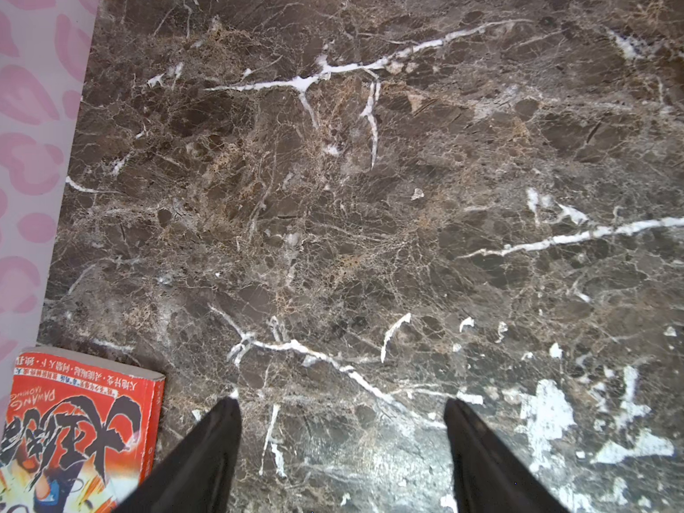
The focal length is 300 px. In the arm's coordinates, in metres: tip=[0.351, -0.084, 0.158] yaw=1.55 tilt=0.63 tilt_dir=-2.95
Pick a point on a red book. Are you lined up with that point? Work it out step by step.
Red book: pixel (77, 447)
Where the gripper would land if lowered vertically: (366, 343)
Gap right in the image: about -0.257 m
Gap up in the image: about -0.090 m
Image right, in the arm's axes = (cos(yaw), sin(yaw)) = (cos(1.55), sin(1.55)) = (0.021, 1.000)
Image up, in the arm's axes = (-sin(yaw), cos(yaw)) = (-1.000, 0.021)
Move = gap right * image right + gap up * image up = -0.257 * (0.021, 1.000) + (-0.090) * (-1.000, 0.021) = (0.085, -0.259) m
Goal = tip + move = (0.351, -0.084) + (0.085, -0.259) = (0.436, -0.343) m
Length of the move = sqrt(0.085^2 + (-0.259)^2) = 0.273 m
Lined up (within 0.02 m)? 0.273 >= 0.02, so no
